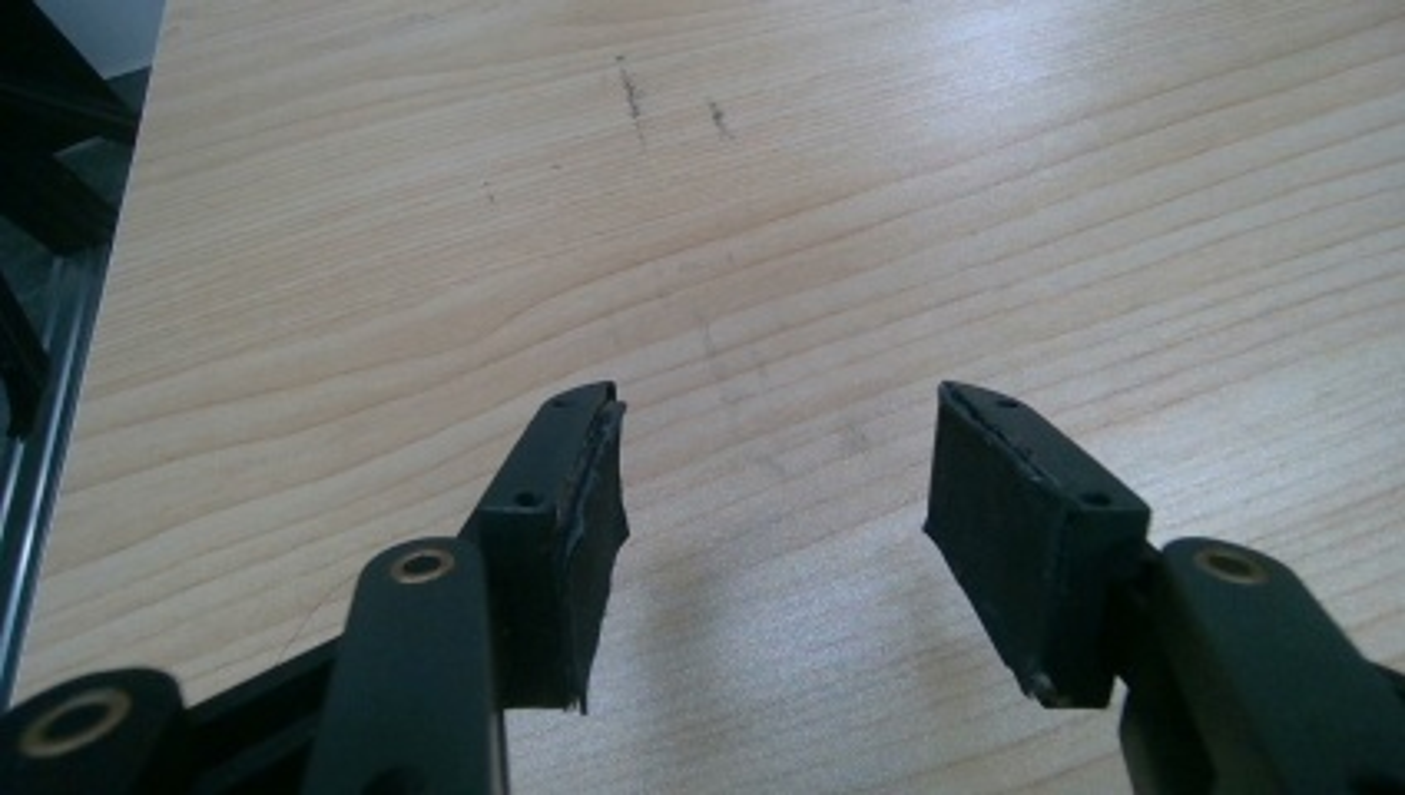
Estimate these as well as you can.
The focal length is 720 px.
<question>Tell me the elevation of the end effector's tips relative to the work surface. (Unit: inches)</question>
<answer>About 1.0 inches.</answer>
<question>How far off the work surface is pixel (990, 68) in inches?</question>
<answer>About 0.0 inches.</answer>
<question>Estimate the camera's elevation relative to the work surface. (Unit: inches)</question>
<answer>About 5.0 inches.</answer>
